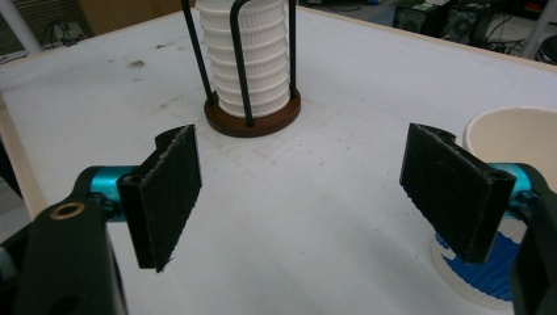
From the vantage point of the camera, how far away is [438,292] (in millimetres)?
169

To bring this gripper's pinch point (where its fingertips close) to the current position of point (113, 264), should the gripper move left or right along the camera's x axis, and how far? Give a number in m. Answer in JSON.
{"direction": "left", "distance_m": 0.039}

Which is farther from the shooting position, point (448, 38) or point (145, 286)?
point (448, 38)

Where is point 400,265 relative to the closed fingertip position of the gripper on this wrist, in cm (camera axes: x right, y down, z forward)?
(6.9, 6.3, 6.9)

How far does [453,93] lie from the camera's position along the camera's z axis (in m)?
0.321

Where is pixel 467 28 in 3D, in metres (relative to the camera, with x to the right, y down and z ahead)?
(0.956, -0.653, 1.436)

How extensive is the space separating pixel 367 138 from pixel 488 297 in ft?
0.509

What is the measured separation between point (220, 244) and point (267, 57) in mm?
162

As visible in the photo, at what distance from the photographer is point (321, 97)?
1.090 feet

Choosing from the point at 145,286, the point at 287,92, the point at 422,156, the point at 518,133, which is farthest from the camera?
the point at 287,92

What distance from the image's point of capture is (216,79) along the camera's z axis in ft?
0.924

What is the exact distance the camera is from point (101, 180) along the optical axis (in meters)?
0.080

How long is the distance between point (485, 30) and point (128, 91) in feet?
6.162

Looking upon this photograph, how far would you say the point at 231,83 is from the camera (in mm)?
267

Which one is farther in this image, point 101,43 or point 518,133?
point 101,43

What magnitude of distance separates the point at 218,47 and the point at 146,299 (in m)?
0.199

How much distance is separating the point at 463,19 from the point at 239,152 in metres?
1.661

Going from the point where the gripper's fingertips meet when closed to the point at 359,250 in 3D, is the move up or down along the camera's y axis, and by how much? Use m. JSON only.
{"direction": "down", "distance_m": 0.056}

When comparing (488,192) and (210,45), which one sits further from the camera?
(210,45)

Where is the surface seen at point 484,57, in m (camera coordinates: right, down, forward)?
(0.277, -0.134, 0.381)

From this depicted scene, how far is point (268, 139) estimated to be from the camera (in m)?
0.282

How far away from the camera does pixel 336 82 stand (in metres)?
0.357

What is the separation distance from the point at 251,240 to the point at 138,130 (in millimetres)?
191

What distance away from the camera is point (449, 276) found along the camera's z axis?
6.59 inches

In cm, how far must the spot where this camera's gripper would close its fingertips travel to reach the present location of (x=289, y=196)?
11.8

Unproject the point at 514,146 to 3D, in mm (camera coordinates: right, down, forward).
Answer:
(130, -6, 157)

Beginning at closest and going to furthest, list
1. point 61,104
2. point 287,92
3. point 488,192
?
point 488,192, point 287,92, point 61,104
